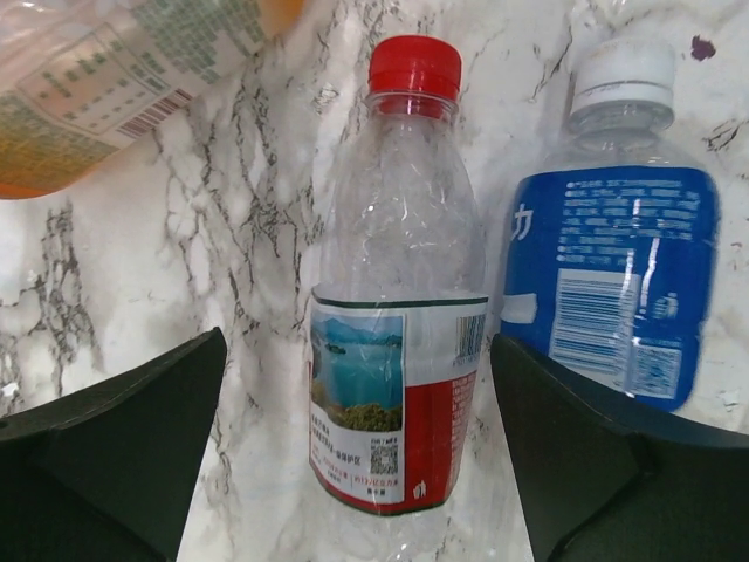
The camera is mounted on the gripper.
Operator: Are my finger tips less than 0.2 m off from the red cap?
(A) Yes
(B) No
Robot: (A) Yes
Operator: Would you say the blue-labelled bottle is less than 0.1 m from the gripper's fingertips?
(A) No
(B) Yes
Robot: (B) Yes
